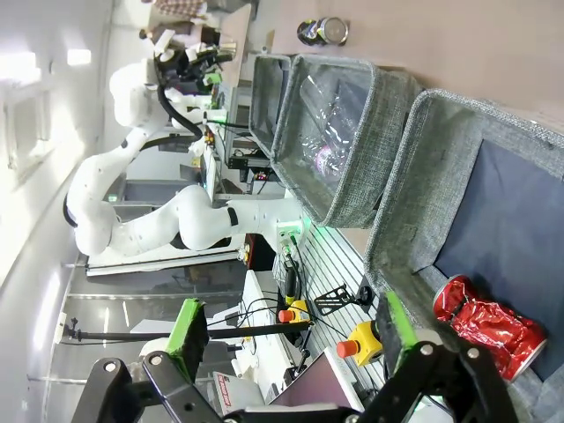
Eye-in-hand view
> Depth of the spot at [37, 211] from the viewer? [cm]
Approx. 267 cm
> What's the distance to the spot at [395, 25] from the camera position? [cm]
Approx. 41 cm
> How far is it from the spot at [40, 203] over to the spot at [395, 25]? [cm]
Approx. 364 cm
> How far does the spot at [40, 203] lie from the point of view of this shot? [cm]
Approx. 275 cm
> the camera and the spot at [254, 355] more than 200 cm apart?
No
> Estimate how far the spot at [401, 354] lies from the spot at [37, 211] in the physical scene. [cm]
Approx. 367 cm
